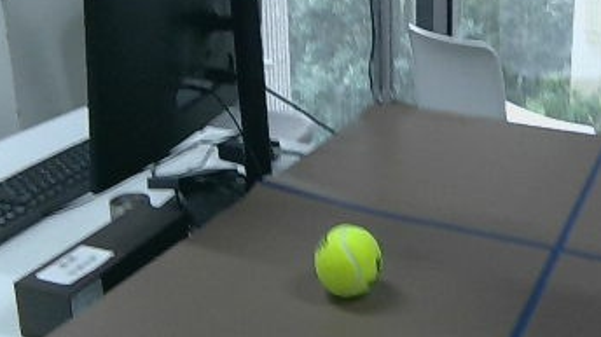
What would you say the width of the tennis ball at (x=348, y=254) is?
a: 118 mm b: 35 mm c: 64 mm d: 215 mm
c

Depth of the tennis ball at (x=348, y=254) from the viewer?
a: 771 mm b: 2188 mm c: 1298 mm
a

